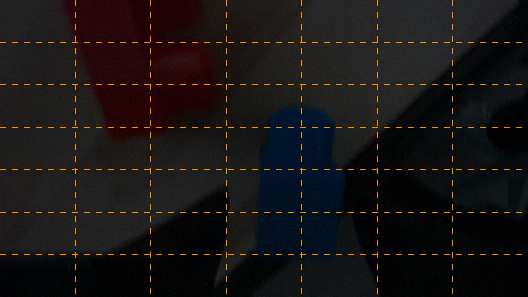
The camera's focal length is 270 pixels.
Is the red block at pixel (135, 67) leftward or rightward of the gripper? left
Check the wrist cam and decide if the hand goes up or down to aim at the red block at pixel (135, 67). up
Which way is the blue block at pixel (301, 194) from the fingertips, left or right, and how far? right: 0.3 cm
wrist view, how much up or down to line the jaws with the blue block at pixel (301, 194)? up: 0.7 cm
